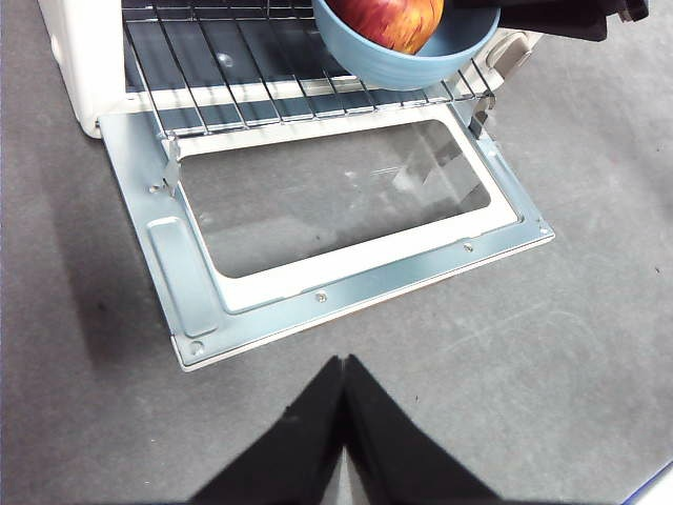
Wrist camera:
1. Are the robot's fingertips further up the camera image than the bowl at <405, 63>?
No.
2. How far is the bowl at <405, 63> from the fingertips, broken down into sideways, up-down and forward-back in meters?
You'd move 0.035m to the right, 0.077m up and 0.199m forward.
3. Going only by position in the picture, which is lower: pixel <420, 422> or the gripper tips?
Pixel <420, 422> is lower in the picture.
